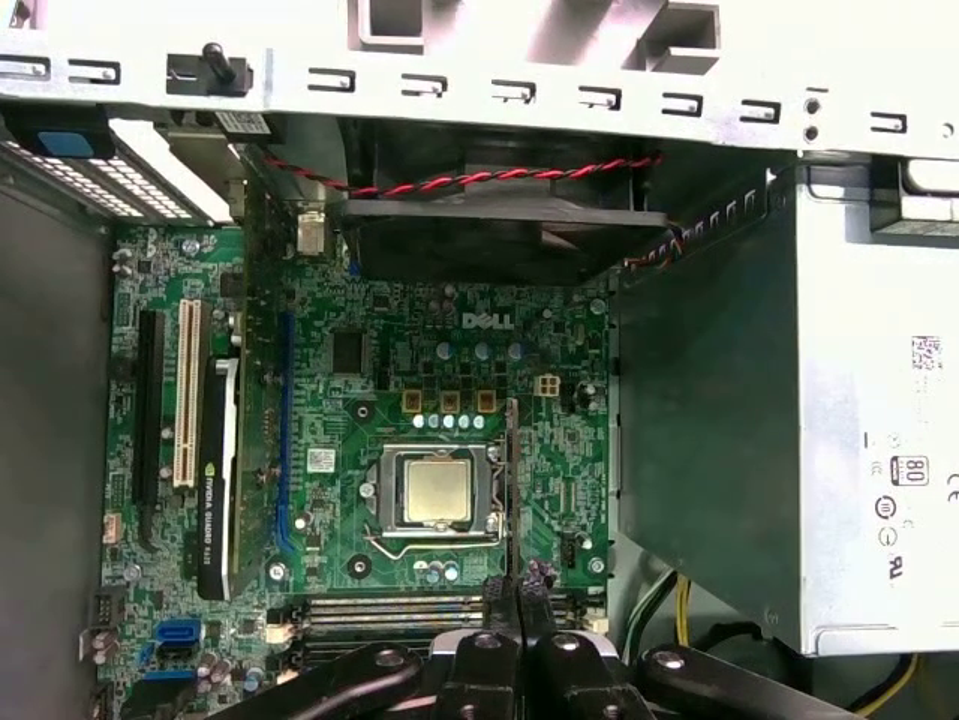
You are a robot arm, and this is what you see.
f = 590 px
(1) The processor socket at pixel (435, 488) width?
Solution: 5.5 cm
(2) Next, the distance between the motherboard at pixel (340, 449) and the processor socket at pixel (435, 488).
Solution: 5.0 cm
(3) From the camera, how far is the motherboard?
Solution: 29.1 cm
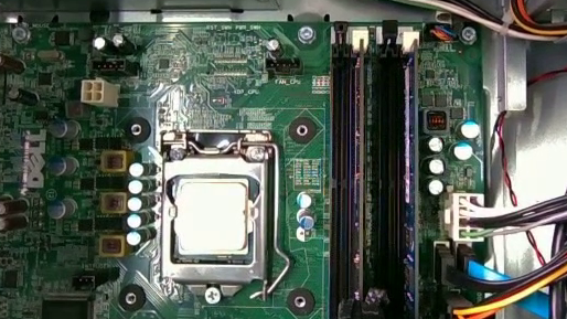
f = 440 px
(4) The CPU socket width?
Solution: 5.0 cm
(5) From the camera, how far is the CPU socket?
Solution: 19.0 cm
